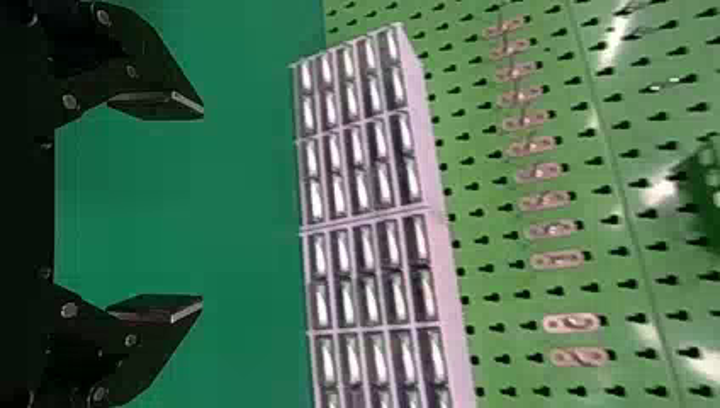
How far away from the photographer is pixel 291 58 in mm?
714

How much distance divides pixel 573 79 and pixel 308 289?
58.1cm

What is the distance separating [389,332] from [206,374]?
0.25m

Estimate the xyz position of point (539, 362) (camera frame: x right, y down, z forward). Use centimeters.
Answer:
(28.4, 24.9, 58.2)

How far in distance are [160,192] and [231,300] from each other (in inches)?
6.13

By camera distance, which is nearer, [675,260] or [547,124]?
[675,260]

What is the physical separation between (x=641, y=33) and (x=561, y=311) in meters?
0.48

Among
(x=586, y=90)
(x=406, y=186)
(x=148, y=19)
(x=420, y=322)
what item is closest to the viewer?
(x=148, y=19)

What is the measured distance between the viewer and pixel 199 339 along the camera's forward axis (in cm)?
40.2

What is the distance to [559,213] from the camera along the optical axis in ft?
1.99

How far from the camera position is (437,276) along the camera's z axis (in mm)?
534

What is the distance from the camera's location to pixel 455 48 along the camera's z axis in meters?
0.74

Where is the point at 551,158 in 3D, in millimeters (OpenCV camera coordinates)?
(325, -83, 627)

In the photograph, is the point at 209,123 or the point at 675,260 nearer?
the point at 209,123

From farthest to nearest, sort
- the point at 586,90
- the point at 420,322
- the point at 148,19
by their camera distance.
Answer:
the point at 586,90 > the point at 420,322 > the point at 148,19

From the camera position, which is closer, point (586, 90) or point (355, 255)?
point (355, 255)

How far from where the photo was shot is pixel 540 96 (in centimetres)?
65.2

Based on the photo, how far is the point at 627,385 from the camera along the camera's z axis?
0.53 metres

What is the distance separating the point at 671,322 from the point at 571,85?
15.80 inches

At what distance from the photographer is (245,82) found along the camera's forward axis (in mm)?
567

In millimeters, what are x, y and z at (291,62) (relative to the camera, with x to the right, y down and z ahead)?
(-137, -282, 711)

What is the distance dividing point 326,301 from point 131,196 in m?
0.32

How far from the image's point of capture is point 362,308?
0.56m
